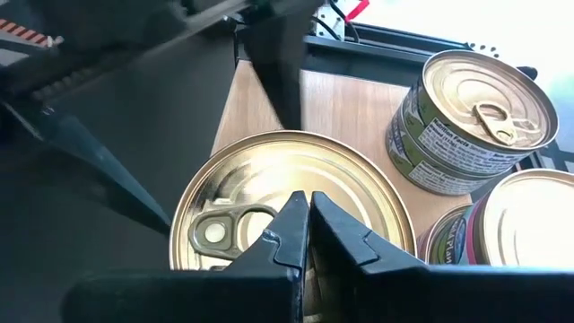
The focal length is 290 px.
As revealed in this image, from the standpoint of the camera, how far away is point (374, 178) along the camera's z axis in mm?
117

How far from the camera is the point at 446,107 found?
17.9 cm

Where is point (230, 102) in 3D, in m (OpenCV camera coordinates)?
(-0.045, -0.048, 0.243)

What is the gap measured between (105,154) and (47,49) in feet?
0.16

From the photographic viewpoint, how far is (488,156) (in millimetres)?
173

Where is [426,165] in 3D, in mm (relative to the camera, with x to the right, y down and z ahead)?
(97, 3, 202)

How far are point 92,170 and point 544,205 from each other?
190 millimetres

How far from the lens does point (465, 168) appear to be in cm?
18.7

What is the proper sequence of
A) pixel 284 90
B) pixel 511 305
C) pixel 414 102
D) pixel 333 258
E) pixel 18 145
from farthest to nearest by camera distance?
1. pixel 414 102
2. pixel 284 90
3. pixel 18 145
4. pixel 333 258
5. pixel 511 305

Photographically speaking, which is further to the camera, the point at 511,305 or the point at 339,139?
the point at 339,139

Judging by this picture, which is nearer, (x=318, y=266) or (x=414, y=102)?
(x=318, y=266)

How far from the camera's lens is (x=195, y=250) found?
0.10 meters

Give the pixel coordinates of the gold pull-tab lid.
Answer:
(287, 194)

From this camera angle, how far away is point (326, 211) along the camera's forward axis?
0.09 meters

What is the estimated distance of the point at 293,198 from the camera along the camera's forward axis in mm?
98

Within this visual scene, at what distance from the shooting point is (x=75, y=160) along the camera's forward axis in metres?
0.11

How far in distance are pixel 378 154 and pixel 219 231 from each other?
0.533 feet
